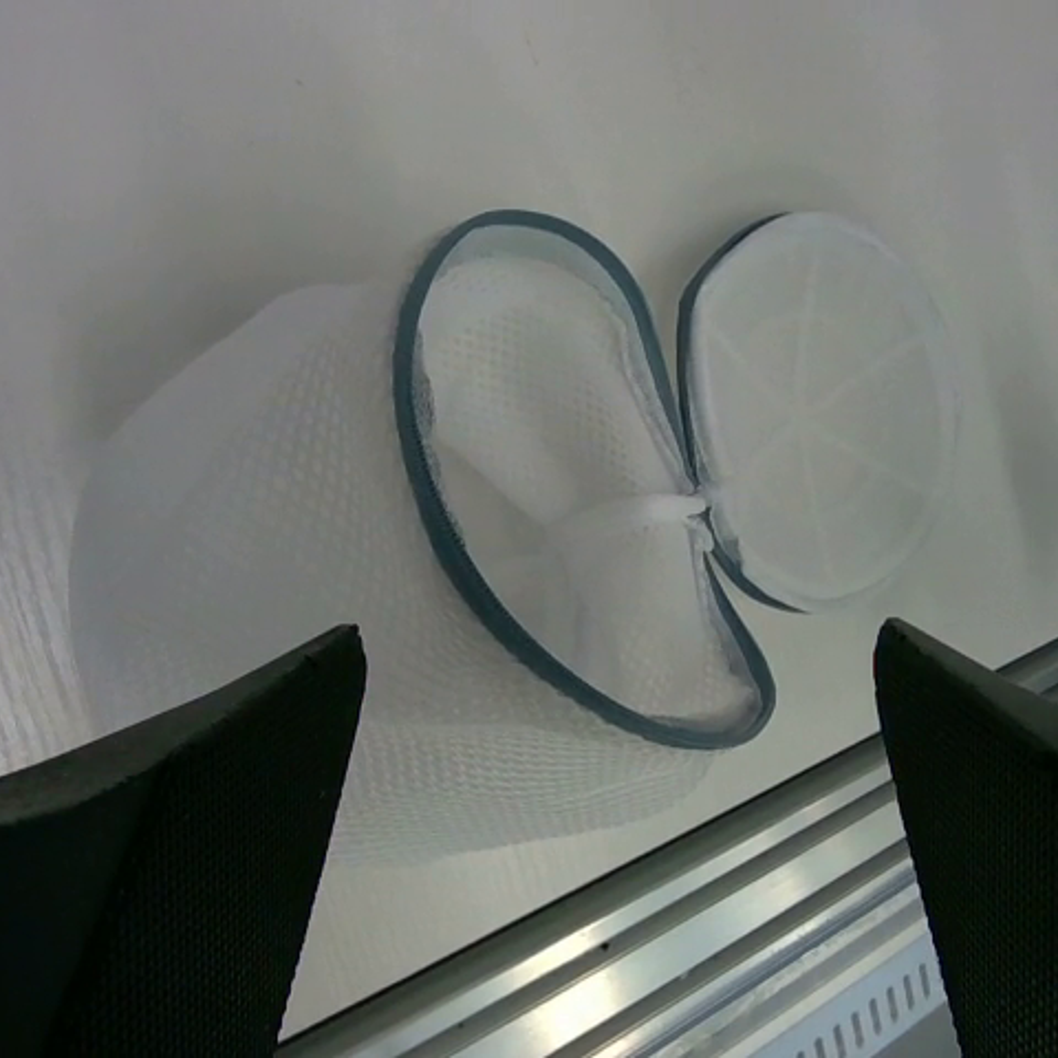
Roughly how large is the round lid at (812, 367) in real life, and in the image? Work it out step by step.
True size ≈ 16.7 cm
Edge pixels: (785, 214), (852, 594)
Size in the image = √((852 - 785)² + (594 - 214)²) = 386 px
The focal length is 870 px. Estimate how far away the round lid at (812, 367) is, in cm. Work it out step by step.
Depth = focal length · true size / size in the image = 870 · 16.7 / 386 = 37.6 cm
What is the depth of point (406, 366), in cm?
16.8
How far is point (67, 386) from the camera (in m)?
0.244
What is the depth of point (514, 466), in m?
0.307
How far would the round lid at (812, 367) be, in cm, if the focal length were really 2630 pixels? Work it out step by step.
Depth = focal length · true size / size in the image = 2630 · 16.7 / 386 = 113.8 cm
